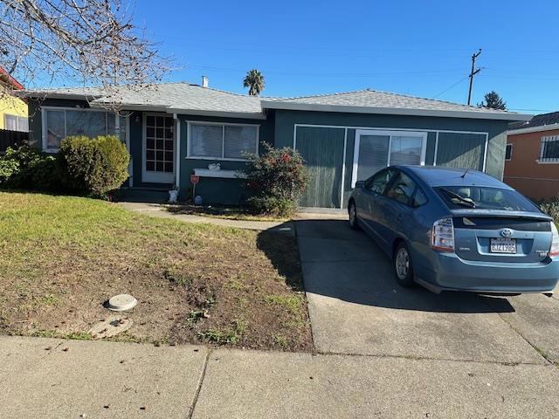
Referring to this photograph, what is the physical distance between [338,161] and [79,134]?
8.16 metres

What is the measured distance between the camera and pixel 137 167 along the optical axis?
13.3m

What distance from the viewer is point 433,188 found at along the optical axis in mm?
5285

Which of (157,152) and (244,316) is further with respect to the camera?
(157,152)

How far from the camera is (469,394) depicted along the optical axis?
3.10 meters

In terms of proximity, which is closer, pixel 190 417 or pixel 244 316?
pixel 190 417

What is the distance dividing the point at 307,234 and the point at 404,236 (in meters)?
2.71

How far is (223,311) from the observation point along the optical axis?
425cm

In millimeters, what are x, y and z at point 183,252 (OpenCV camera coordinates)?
(-1398, 632, 5918)

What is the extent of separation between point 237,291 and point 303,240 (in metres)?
2.75

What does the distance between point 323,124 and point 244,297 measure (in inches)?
284

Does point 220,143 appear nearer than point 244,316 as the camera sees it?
No

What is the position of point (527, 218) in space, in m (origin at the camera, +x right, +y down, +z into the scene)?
(2.81, 0.10, 4.58)

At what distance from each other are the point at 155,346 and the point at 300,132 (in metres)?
8.13

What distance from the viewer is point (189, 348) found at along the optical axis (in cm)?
356

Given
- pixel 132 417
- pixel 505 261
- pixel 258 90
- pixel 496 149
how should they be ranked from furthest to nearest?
pixel 258 90 > pixel 496 149 > pixel 505 261 > pixel 132 417

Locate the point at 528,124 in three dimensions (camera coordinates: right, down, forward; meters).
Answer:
(11.20, -3.83, 18.19)

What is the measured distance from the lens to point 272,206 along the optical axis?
9.53m

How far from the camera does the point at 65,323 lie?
388cm

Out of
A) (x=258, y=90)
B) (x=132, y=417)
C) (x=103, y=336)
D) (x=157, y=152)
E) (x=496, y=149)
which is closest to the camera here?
(x=132, y=417)

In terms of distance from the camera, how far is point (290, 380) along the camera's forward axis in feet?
10.4

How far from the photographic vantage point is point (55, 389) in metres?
2.90

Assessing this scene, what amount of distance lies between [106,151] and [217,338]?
818 cm
